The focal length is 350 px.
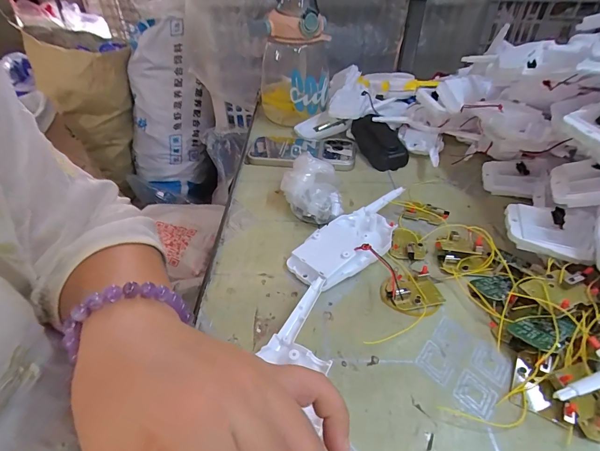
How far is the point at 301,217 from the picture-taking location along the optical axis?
1.249 ft

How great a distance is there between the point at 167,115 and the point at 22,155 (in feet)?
4.055

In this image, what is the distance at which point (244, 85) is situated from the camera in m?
1.023

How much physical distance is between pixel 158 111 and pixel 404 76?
3.403 ft

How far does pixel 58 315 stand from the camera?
0.824ft

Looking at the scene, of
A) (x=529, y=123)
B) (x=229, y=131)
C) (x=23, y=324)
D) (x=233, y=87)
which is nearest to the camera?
(x=23, y=324)

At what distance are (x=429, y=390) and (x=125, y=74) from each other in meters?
1.542

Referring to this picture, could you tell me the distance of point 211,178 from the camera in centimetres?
161.1

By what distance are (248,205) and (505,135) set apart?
0.301 metres

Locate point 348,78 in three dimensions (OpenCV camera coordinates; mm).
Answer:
(87, -260, 618)

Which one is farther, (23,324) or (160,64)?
(160,64)

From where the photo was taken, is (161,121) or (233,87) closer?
(233,87)

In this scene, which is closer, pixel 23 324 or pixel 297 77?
pixel 23 324

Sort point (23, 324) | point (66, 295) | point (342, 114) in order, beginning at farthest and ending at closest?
point (342, 114), point (66, 295), point (23, 324)

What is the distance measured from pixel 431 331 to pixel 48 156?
0.305 m

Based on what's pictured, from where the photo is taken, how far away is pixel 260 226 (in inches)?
14.77

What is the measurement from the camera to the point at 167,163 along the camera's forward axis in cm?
143.7

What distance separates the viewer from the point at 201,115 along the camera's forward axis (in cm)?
136.5

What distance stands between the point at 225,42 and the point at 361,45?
0.385m

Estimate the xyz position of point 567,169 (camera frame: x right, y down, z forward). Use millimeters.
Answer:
(255, -54, 331)

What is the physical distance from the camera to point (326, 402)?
0.161 m

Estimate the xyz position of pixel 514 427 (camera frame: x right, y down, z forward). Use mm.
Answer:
(134, 127, 218)

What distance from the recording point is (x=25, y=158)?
8.38 inches
